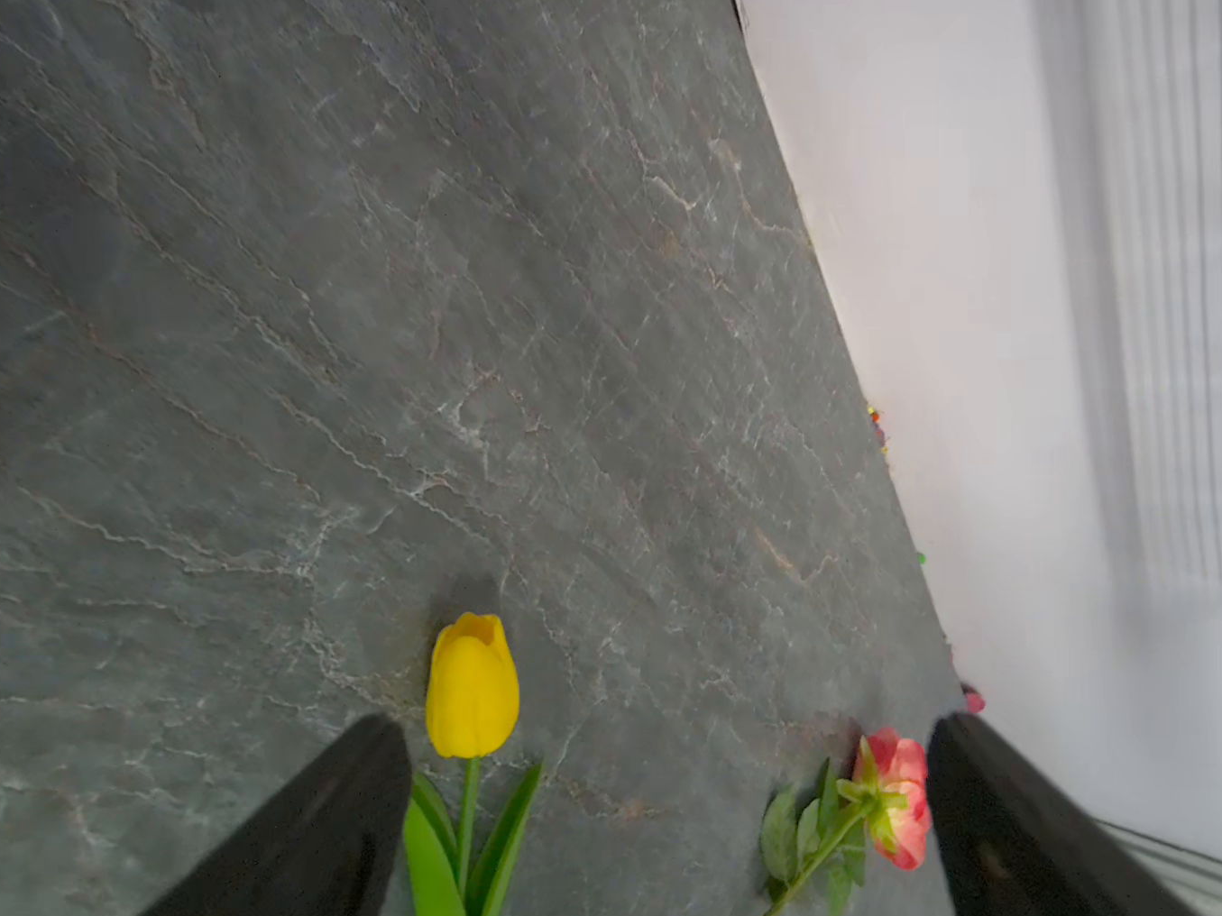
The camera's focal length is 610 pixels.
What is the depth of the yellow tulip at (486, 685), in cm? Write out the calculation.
Physical size ≈ 3.2 cm
Opposite edges: (428, 685), (518, 685)
Size in pixels = 518 − 428 = 90 px
Depth = focal length × physical size ÷ size in pixels = 610 × 3.2 ÷ 90 = 21.7 cm
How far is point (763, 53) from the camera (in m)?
0.443
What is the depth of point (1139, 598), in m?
0.563
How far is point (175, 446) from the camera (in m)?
0.178
